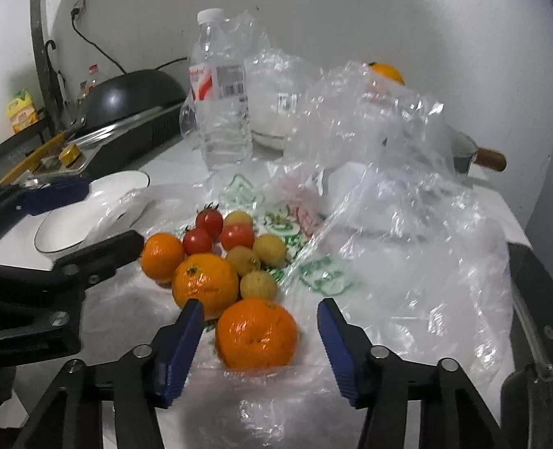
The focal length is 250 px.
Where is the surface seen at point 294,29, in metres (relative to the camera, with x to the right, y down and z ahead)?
(0.050, -0.451, 0.449)

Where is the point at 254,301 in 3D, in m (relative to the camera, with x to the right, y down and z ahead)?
(-0.011, 0.040, 0.125)

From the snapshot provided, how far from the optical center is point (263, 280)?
15.6cm

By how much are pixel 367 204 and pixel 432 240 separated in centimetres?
5.7

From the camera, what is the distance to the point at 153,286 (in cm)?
18.3

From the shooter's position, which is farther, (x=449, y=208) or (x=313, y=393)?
(x=449, y=208)

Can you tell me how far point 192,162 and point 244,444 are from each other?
0.392 meters

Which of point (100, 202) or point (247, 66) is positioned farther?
point (247, 66)

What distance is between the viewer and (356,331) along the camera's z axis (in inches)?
3.48

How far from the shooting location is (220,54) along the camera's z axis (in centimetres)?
22.9

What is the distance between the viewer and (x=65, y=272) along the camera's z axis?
0.077 m

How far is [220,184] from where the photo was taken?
25.2 cm

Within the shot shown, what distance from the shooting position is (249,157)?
320 millimetres

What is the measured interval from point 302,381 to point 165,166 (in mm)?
390

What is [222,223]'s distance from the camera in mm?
217

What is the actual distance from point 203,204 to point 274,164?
79 millimetres

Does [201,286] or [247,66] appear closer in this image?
[201,286]

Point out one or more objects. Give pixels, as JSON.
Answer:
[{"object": "yellow detergent jug", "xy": [21, 111]}, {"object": "clear water bottle", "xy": [220, 106]}]
